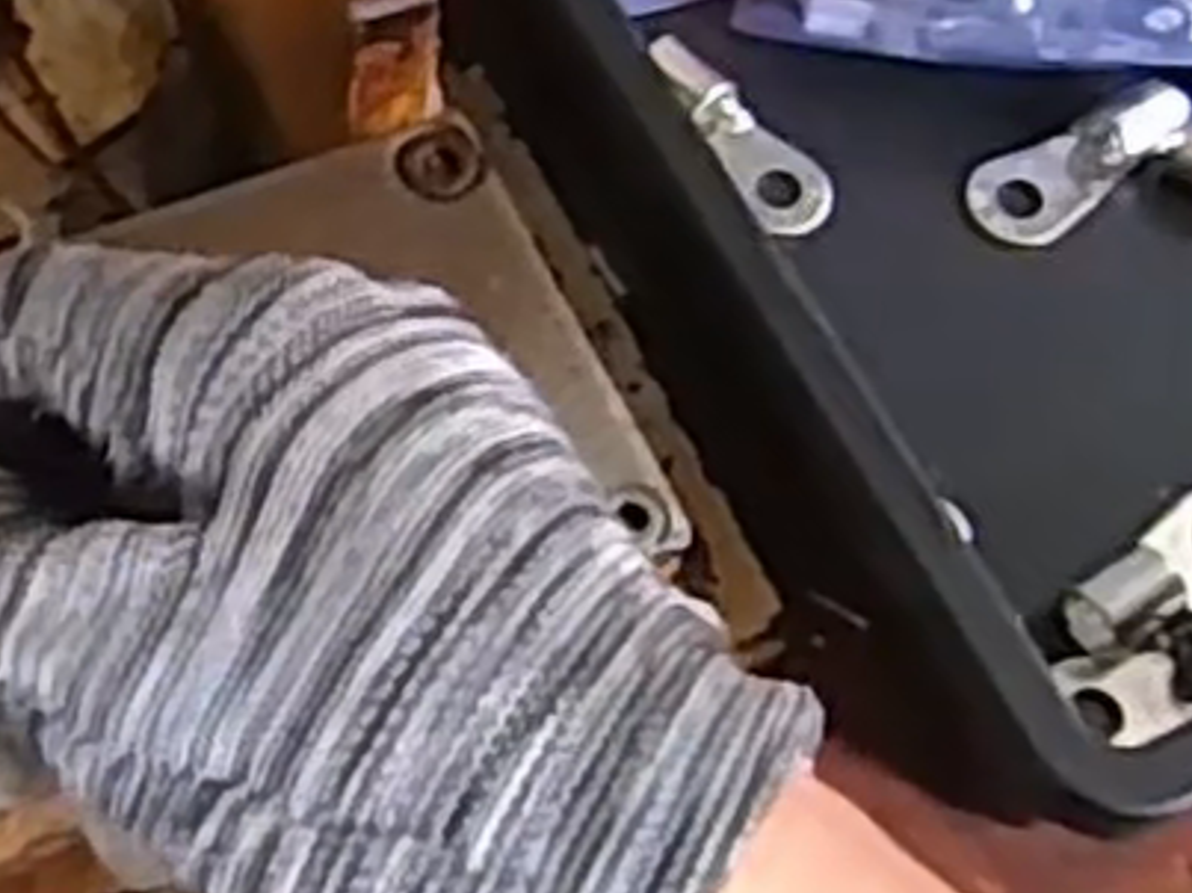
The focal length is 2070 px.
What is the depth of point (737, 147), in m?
0.436
